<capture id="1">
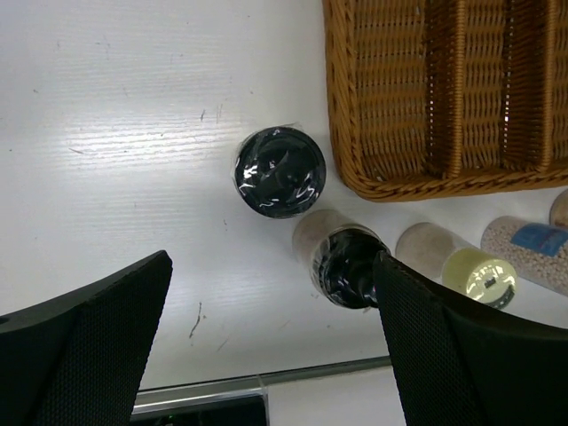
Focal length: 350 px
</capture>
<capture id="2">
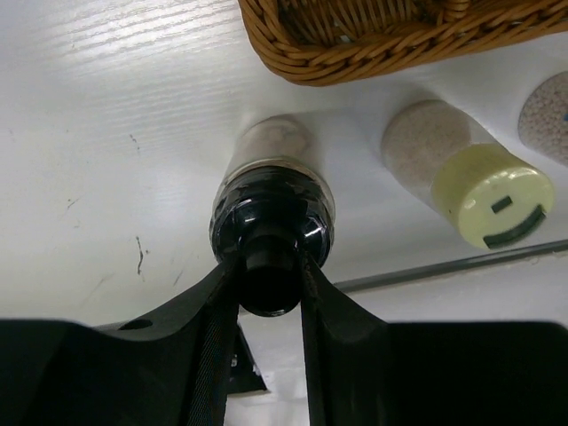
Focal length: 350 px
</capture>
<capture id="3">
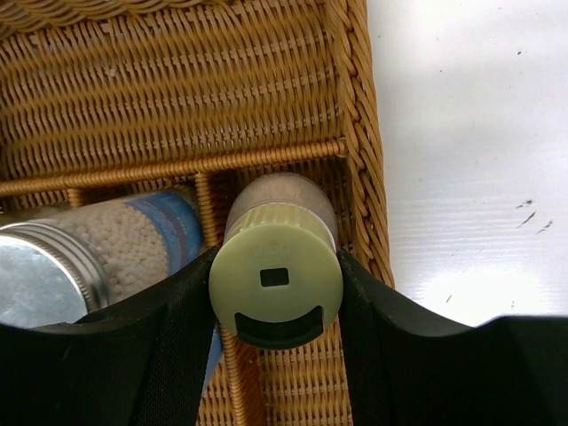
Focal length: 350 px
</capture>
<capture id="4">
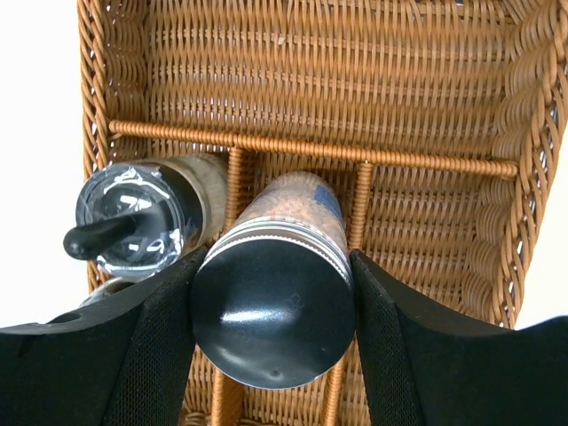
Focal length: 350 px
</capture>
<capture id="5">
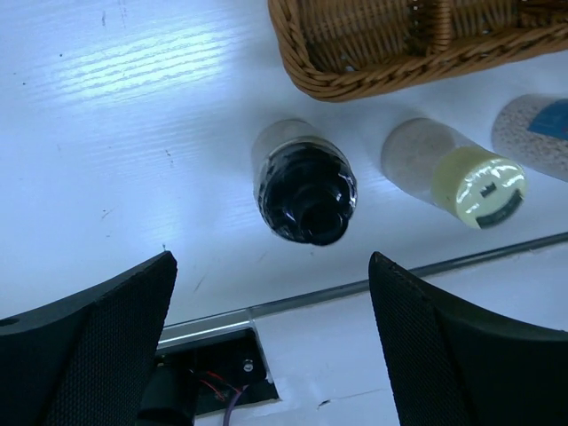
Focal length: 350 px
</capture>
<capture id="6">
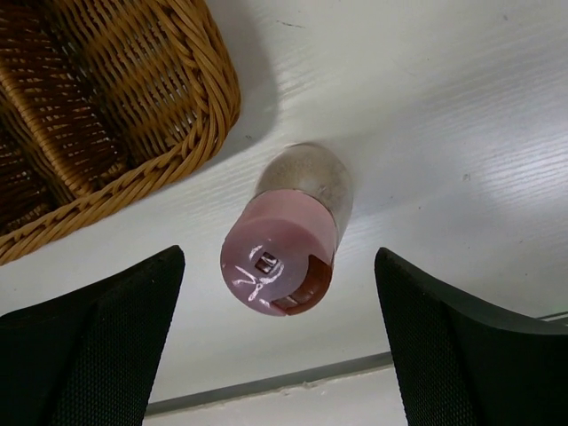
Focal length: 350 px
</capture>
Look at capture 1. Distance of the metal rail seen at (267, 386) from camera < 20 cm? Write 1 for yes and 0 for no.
0

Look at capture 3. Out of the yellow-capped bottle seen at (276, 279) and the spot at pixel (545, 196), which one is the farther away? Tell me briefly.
The spot at pixel (545, 196) is deeper.

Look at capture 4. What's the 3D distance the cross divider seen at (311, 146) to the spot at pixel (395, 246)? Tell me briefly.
About 11.2 cm apart.

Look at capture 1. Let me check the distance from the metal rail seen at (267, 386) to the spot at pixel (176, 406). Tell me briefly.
Around 9.6 cm.

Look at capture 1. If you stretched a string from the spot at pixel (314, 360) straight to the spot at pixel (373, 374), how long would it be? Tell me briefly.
Around 7.1 cm.

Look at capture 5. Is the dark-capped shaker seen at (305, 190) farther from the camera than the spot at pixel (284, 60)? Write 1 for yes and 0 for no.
0

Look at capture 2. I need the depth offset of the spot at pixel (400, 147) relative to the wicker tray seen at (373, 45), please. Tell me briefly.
My estimate is 6.2 cm.

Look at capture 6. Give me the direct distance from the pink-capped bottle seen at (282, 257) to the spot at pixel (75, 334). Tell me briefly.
That's roughly 7.5 cm.

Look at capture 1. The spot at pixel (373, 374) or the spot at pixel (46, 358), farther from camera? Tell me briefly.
The spot at pixel (373, 374) is the more distant one.

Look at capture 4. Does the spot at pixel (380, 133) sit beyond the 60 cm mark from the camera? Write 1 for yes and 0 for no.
0

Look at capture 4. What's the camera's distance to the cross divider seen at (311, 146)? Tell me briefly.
I'd estimate 21.1 cm.

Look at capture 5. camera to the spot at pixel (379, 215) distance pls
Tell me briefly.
Maybe 33.1 cm.

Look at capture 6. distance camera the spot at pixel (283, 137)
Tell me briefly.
About 22.7 cm from the camera.

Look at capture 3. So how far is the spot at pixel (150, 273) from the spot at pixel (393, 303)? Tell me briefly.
About 11.5 cm apart.

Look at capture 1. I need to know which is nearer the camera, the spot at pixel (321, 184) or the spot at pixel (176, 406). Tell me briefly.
The spot at pixel (321, 184) is in front.

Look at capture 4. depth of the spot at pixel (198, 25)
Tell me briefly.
The spot at pixel (198, 25) sits about 25.5 cm away.

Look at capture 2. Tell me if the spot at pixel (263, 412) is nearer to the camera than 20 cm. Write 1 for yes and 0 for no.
0

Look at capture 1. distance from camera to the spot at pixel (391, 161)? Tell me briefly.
The camera is 34.6 cm from the spot at pixel (391, 161).

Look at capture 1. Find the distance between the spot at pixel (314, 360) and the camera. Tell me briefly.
Looks like 38.3 cm.

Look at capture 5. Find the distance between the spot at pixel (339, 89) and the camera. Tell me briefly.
About 22.1 cm from the camera.

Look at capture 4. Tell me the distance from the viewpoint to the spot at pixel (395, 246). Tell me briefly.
It's roughly 26.9 cm from the lens.

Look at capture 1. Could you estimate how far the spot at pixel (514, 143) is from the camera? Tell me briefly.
Looks like 34.1 cm.

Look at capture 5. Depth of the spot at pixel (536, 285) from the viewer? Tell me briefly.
It's roughly 38.2 cm from the lens.

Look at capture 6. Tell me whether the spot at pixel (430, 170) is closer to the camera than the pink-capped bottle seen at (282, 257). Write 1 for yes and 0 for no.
0

